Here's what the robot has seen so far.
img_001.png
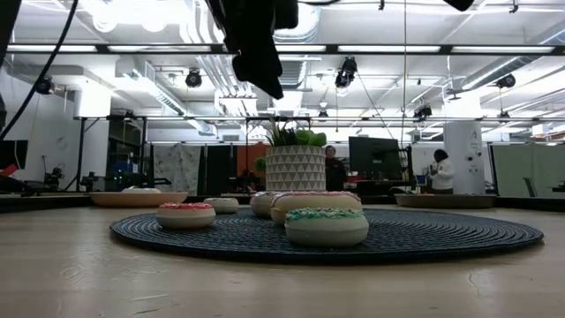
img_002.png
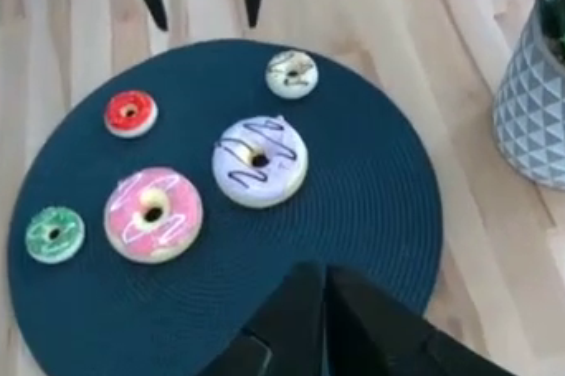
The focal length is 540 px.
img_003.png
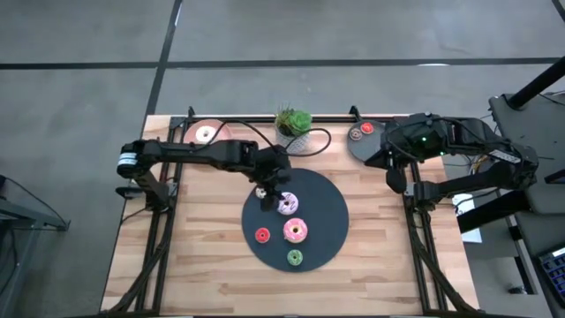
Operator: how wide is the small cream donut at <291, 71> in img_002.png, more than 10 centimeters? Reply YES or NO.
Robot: NO.
